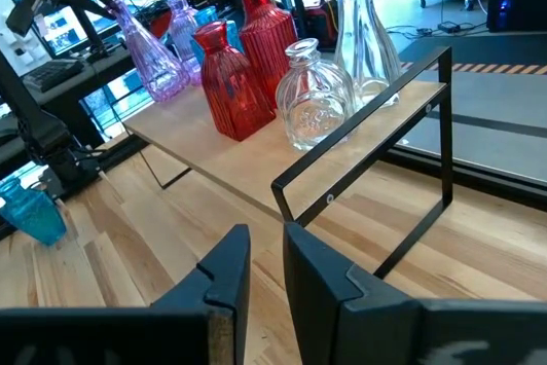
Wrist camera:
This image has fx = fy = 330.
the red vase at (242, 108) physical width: 0.054m.
